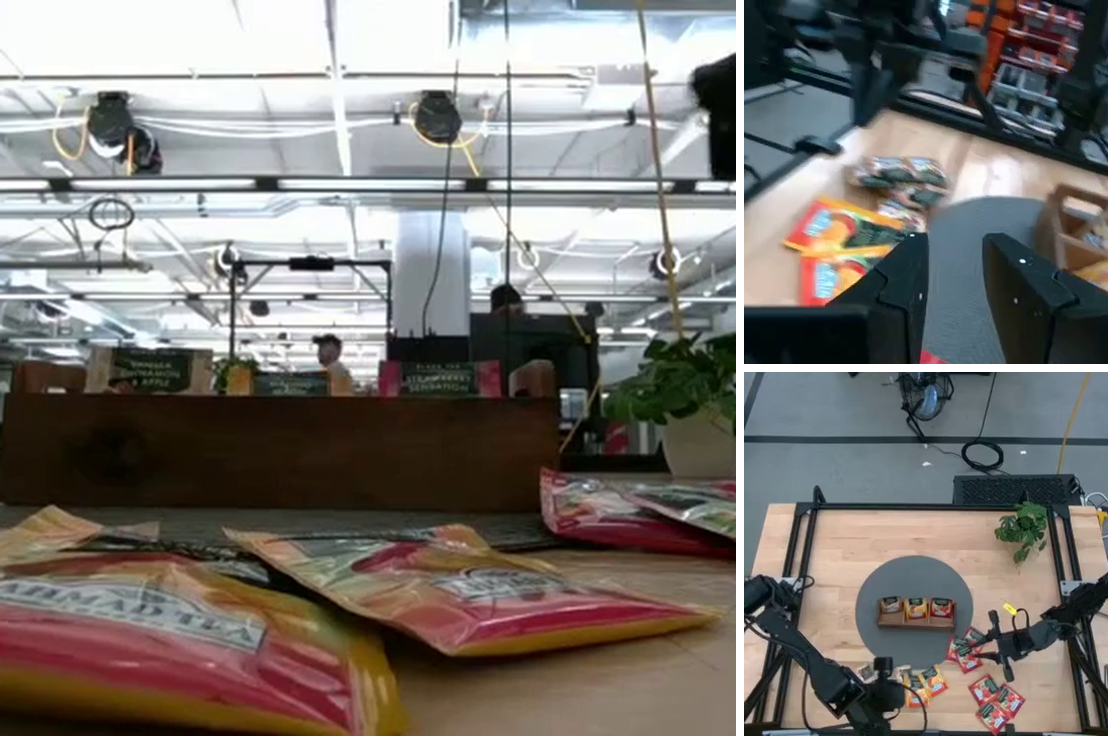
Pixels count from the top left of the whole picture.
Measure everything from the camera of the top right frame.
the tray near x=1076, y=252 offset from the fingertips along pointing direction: 0.167 m
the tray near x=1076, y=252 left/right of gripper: Right
